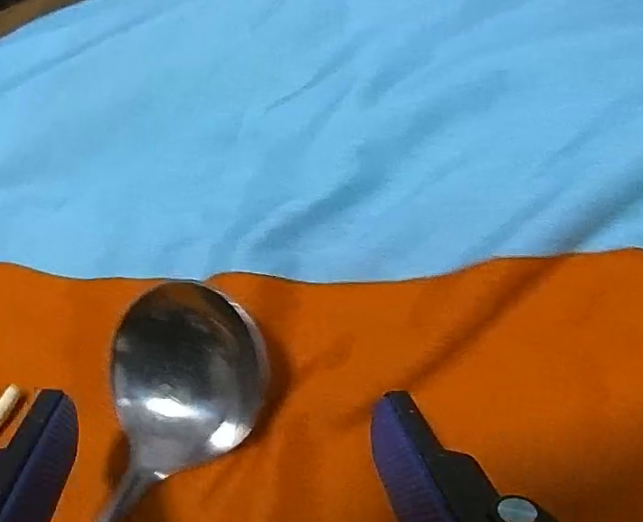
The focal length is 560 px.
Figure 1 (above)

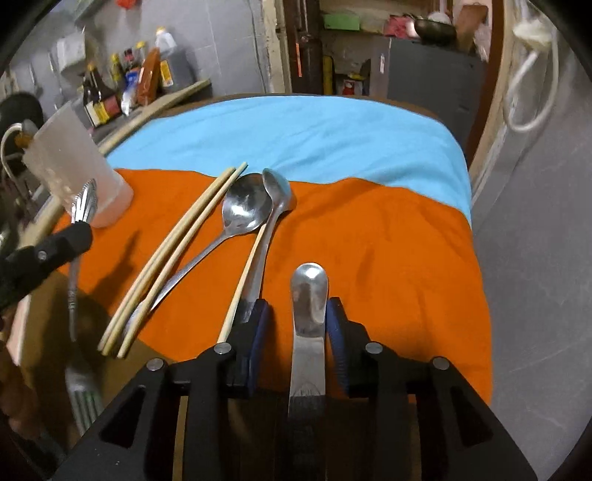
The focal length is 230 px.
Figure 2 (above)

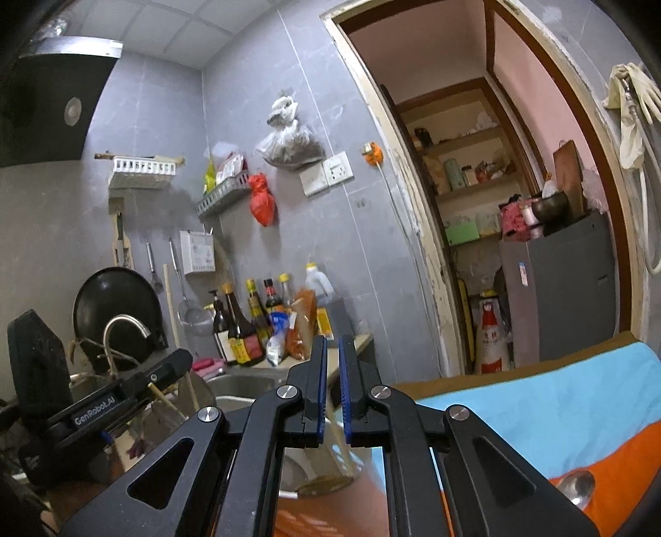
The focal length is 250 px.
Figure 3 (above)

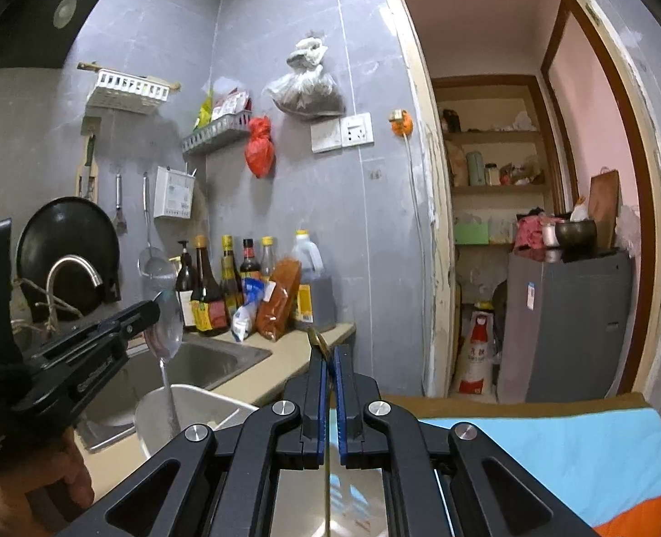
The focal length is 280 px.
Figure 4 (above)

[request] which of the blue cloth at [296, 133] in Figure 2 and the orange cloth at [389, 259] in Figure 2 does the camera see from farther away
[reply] The blue cloth is the more distant one.
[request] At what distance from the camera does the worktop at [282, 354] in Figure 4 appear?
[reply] 55.2 centimetres or so.
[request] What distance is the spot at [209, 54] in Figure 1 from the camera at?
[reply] About 19.6 centimetres.
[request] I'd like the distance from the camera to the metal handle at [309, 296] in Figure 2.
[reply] It's 11.7 centimetres away.
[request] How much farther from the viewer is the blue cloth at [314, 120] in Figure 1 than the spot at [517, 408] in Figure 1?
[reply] I'd say 5.3 centimetres.
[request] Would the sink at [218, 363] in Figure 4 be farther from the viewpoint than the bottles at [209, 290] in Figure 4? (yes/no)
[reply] no
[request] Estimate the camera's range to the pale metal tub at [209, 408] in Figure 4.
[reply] 16.8 centimetres, roughly.
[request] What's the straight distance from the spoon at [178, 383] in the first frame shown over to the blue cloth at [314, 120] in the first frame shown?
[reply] Around 9.4 centimetres, point to point.
